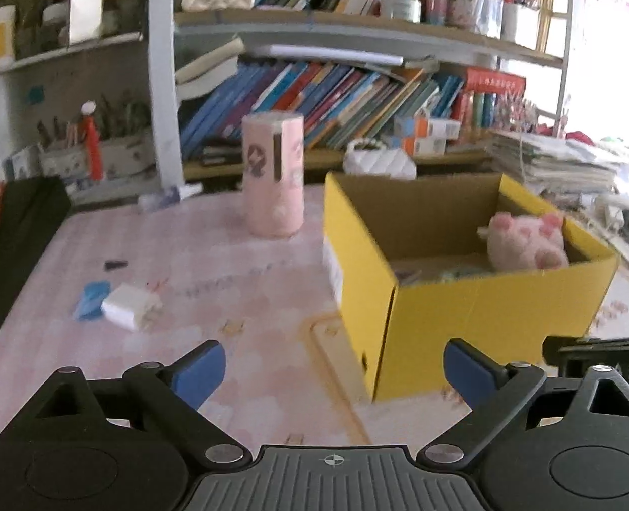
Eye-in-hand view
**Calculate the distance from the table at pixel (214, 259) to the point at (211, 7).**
16.8 inches.

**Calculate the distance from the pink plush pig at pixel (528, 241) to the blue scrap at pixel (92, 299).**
18.3 inches.

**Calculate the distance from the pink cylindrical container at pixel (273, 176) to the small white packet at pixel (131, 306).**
9.7 inches.

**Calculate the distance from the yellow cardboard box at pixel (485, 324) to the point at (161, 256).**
16.2 inches.

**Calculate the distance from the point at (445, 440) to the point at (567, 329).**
12.8 inches.

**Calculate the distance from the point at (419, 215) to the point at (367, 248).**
7.8 inches.

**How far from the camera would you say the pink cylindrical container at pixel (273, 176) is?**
19.1 inches.

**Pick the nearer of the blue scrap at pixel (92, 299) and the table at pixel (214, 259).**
The blue scrap.

